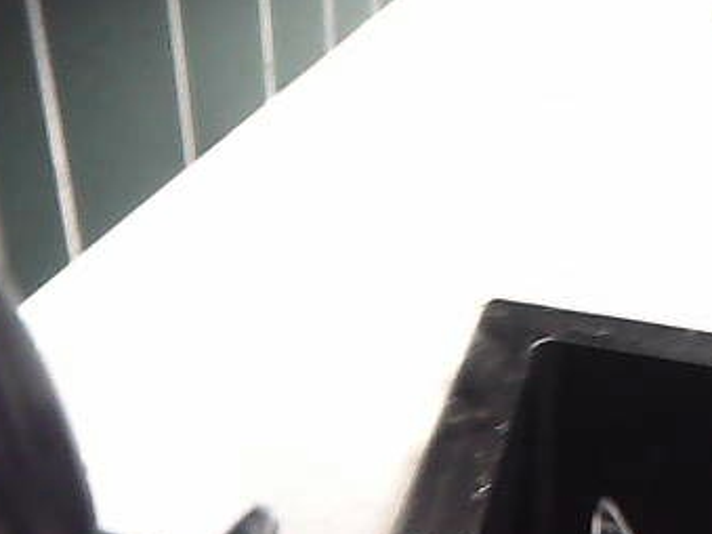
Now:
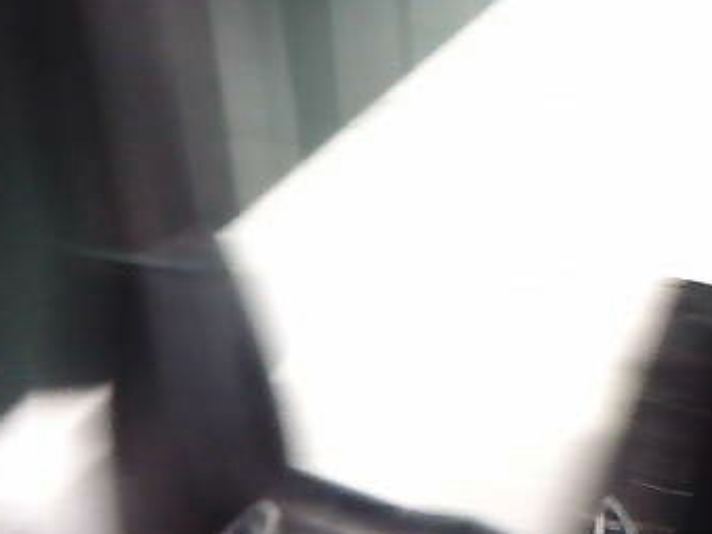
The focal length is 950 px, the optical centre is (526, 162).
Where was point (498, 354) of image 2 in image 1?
[308, 385]
